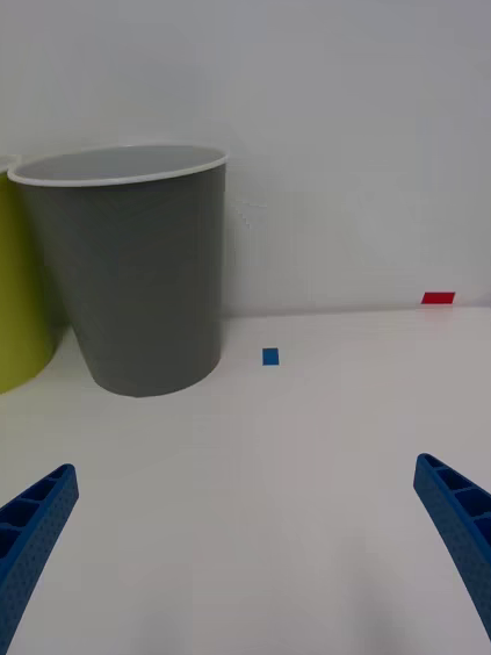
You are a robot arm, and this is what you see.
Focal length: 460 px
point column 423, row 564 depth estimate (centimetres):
31.2
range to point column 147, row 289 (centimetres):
42.1
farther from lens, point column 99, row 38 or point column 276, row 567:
point column 99, row 38
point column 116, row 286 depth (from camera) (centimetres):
41.3
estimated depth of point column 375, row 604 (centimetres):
28.9
